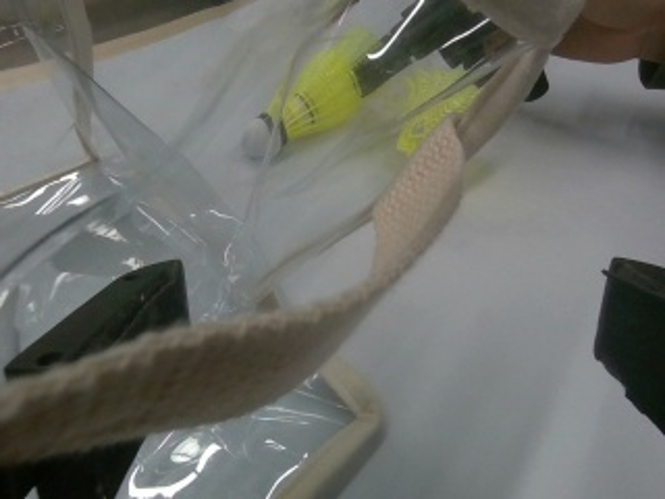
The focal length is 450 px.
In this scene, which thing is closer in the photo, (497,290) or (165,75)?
(497,290)

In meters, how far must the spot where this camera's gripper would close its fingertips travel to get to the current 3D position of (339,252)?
0.123

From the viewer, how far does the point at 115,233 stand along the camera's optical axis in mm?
243

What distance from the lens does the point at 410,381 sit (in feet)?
0.588

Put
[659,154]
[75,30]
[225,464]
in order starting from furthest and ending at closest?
[659,154]
[75,30]
[225,464]

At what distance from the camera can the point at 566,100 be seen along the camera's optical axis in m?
0.369

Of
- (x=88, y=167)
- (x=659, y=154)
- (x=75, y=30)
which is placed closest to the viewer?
(x=75, y=30)

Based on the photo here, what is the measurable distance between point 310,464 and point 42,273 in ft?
0.537

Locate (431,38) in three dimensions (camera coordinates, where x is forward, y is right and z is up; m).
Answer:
(0.280, 0.062, 0.133)

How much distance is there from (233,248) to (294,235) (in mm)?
32

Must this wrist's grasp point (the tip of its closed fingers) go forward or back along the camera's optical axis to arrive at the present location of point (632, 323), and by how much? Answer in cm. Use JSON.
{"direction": "back", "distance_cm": 3.3}

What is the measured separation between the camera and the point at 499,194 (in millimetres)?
273

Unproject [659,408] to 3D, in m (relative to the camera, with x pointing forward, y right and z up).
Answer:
(0.076, 0.057, -0.028)

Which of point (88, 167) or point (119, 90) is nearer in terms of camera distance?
point (88, 167)

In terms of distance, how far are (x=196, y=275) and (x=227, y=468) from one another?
0.098 meters

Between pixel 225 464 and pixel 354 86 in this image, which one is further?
pixel 354 86

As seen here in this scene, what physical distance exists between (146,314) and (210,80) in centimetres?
36.5

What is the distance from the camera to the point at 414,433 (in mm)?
164

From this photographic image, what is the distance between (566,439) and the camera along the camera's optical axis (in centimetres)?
16.2

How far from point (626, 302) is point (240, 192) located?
22.6cm

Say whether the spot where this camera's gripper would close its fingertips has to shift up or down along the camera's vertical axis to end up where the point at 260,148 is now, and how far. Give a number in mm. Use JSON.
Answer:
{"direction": "up", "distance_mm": 74}

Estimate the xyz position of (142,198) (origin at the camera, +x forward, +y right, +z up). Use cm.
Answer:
(26.6, -11.2, 3.0)

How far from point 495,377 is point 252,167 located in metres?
0.194

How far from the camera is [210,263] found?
0.228m

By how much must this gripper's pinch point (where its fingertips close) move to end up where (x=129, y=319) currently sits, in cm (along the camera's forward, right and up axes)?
(-4.1, -4.5, -0.5)

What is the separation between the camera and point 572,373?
182mm

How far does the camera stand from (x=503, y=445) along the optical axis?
0.525 feet
